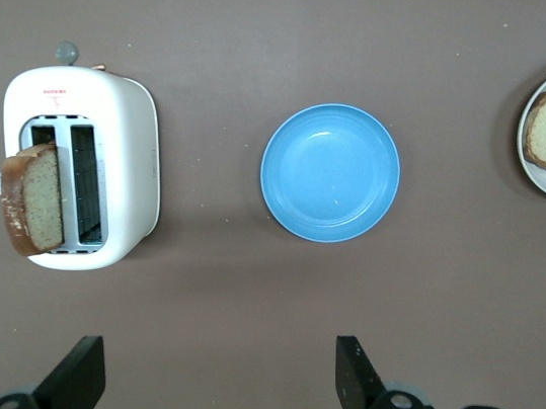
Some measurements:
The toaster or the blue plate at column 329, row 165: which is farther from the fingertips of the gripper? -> The blue plate.
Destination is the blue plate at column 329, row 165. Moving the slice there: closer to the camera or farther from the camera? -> Farther.
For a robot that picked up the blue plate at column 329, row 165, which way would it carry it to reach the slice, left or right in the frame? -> Left.
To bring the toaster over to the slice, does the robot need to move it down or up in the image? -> Down.
